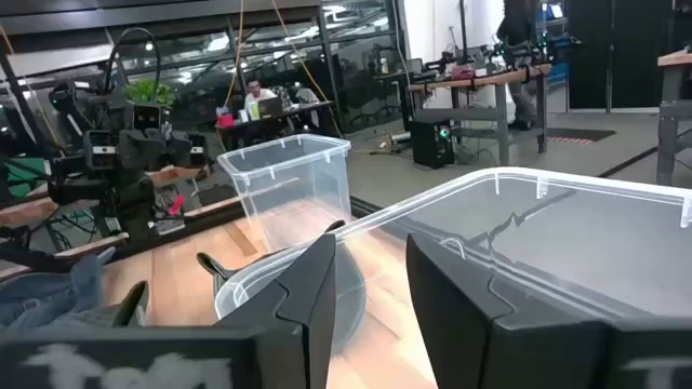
| the spot at pixel (406, 90) depth from viewpoint | 4.5 m |
| distance between the spot at pixel (406, 90) and the spot at pixel (494, 186) | 4.4 m |
| range to the spot at pixel (243, 83) | 4.8 m |
| real distance the spot at pixel (374, 180) to the spot at pixel (42, 211) | 2.8 m |
| farther from lens, the spot at pixel (597, 83) or the spot at pixel (42, 211) | The spot at pixel (597, 83) |
| the spot at pixel (494, 186) distance from lens | 0.3 m |
